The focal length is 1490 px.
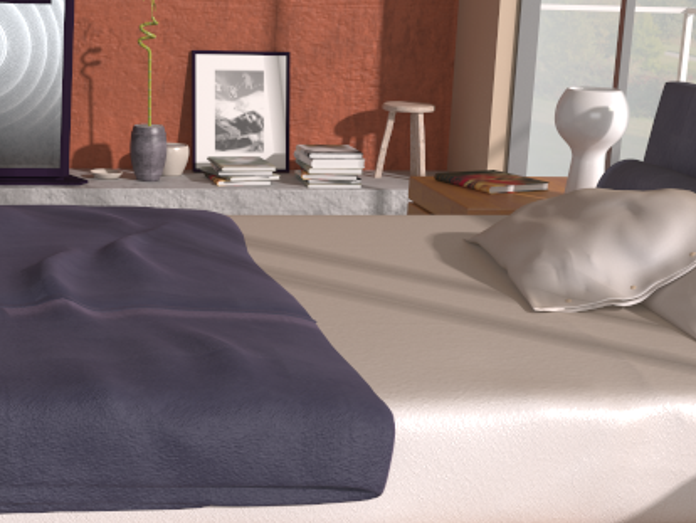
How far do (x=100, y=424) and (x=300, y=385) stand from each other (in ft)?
1.17

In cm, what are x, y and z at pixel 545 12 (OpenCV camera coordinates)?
(307, -387, 2408)

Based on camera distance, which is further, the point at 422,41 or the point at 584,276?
the point at 422,41

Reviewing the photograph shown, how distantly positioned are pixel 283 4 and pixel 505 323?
165 inches

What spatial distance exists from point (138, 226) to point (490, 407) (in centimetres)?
150

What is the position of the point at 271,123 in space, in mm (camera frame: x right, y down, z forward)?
(-360, -640, 7032)

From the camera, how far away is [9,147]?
6.36 m

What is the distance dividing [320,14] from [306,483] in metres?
4.87

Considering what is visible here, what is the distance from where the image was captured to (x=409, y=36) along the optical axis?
7176 millimetres

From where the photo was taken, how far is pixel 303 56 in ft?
23.2

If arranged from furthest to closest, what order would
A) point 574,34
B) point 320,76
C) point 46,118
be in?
point 574,34 > point 320,76 > point 46,118

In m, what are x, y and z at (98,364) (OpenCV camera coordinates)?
(-0.42, 0.17, 2.50)

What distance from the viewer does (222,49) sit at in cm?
698

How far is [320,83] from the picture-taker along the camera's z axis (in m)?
7.12

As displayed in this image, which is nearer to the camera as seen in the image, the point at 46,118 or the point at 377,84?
the point at 46,118

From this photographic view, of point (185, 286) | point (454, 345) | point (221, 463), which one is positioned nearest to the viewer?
point (221, 463)

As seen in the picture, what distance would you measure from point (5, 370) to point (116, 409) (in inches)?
9.3

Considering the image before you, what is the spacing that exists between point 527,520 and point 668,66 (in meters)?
21.5

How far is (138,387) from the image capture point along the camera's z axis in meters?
2.41

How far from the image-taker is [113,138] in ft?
22.8

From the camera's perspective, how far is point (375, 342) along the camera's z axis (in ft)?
9.41

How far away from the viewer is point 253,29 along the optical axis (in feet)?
22.9

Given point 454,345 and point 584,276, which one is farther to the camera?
point 584,276
